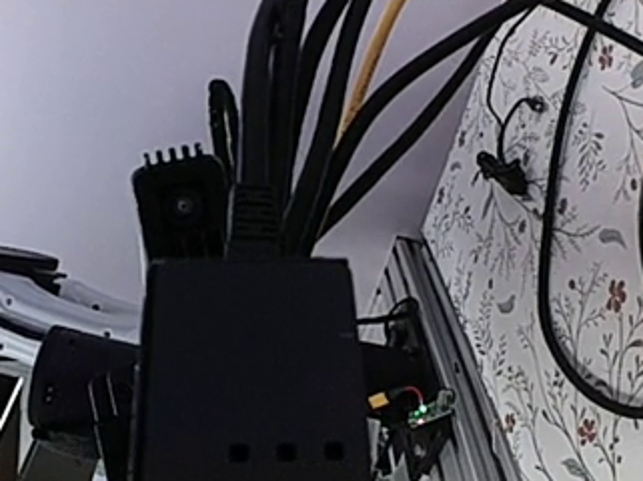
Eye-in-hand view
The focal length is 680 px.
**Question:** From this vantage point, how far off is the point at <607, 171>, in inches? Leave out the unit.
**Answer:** 15.8

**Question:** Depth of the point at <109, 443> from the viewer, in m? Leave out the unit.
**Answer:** 0.254

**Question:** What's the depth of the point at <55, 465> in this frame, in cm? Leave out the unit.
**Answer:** 99.7

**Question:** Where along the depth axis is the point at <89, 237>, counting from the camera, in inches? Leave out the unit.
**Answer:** 30.9

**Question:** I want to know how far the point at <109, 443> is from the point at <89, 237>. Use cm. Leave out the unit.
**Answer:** 57.3

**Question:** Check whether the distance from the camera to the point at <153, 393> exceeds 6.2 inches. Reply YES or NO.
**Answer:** NO

